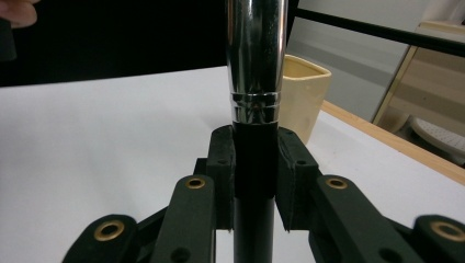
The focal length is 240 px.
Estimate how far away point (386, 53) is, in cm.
122.7
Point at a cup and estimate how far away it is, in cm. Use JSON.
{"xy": [305, 90], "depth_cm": 25.2}
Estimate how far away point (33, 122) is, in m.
0.30
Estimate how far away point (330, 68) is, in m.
1.49
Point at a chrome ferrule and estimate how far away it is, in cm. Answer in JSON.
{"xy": [257, 19], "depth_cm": 6.7}
